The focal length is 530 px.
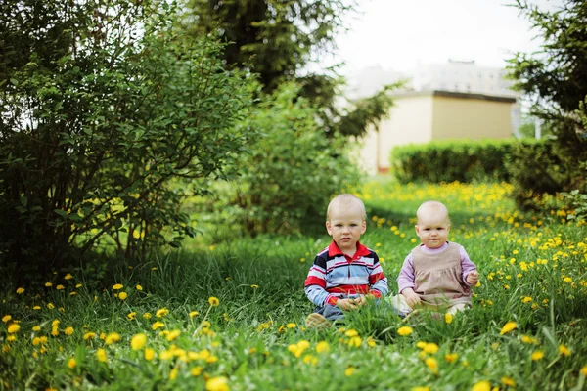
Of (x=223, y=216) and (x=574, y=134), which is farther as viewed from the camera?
(x=223, y=216)

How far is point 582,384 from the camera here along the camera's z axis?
200 cm

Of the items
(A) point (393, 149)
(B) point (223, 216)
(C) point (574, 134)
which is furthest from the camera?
(A) point (393, 149)

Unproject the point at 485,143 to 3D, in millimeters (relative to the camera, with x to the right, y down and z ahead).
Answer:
(5184, -1411, 14312)

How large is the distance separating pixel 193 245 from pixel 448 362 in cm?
495

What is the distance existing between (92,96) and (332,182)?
4.14 m

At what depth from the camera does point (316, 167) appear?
7.15 metres

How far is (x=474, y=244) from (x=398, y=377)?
307 centimetres

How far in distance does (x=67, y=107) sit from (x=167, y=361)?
229 centimetres

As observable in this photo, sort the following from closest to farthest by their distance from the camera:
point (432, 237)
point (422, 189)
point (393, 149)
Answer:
point (432, 237) < point (422, 189) < point (393, 149)

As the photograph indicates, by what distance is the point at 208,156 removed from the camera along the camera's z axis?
4.13 meters

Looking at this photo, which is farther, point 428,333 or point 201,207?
point 201,207

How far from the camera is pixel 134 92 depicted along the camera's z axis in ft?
12.4

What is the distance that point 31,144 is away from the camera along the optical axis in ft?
12.8

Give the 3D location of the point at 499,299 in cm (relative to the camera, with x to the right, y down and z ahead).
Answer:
(113, 57, 290)

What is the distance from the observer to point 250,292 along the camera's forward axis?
3678 mm

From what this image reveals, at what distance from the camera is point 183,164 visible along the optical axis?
4.27 metres

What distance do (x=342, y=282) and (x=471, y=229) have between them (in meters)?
3.82

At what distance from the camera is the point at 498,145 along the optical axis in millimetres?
14086

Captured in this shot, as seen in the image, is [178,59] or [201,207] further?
[201,207]

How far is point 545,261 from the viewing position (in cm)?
365

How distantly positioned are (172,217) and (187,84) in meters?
1.09

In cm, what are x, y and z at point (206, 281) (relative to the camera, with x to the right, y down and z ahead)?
(-62, 62, 383)
